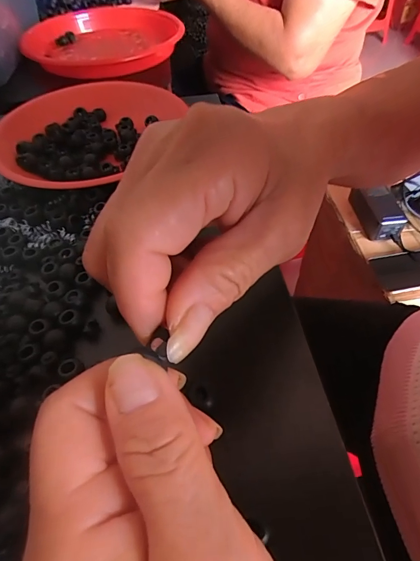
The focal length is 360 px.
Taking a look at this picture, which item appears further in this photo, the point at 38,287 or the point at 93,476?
the point at 38,287

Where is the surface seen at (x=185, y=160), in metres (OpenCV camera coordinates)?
(-0.007, -0.036, 0.106)

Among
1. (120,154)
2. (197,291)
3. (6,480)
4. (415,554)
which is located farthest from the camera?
(120,154)

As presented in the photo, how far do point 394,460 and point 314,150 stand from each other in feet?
0.84

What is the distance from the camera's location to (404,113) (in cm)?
22.6

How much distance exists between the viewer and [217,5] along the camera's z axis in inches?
26.14

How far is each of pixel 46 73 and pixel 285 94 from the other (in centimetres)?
47.0

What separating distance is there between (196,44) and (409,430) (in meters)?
1.52

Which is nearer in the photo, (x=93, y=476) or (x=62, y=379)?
(x=93, y=476)

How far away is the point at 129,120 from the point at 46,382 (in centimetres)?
29.2

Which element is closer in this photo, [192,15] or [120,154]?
[120,154]

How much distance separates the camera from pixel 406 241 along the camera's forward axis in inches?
25.14

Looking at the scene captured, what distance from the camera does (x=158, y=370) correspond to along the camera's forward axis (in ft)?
0.36

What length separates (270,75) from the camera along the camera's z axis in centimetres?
73.0

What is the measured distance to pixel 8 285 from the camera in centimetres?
25.8

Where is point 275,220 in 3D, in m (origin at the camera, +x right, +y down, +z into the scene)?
(0.023, -0.021, 0.124)

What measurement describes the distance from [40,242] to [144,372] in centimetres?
21.7

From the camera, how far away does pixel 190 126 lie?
0.352 ft

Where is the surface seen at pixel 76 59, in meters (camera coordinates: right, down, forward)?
(-0.210, -0.347, 0.558)

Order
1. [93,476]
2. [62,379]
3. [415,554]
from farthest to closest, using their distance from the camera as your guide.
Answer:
[415,554] > [62,379] > [93,476]

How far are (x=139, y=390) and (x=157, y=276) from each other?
34 millimetres

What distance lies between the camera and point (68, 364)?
0.21 meters

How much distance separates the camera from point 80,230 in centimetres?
28.8
